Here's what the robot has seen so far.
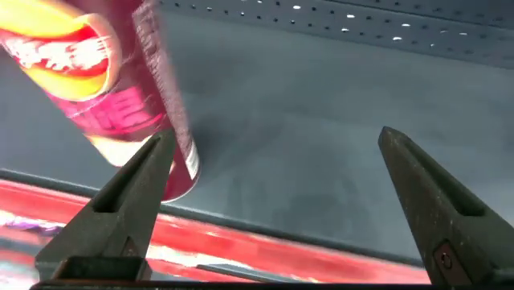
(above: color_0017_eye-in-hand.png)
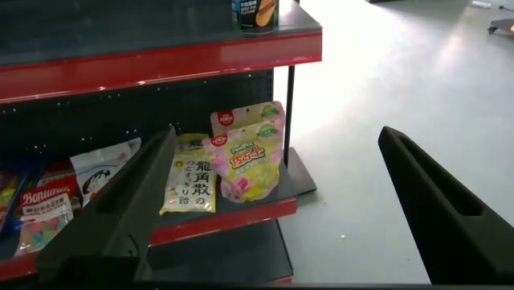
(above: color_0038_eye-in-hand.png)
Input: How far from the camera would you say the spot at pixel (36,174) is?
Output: 704 mm
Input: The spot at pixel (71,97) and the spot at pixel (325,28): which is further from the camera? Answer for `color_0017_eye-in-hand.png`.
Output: the spot at pixel (325,28)
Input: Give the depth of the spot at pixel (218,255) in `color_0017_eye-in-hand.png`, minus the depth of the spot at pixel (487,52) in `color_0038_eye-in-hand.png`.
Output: -2043 mm
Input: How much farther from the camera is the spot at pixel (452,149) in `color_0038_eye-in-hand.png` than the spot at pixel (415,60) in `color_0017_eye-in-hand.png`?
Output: 1217 mm
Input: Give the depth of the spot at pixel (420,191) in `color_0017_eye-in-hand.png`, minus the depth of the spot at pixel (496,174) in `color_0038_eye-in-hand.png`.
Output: -1385 mm
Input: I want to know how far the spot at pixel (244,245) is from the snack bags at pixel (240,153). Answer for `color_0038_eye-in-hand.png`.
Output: 549 mm
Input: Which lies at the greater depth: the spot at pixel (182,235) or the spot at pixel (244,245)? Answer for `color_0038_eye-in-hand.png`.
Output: the spot at pixel (244,245)
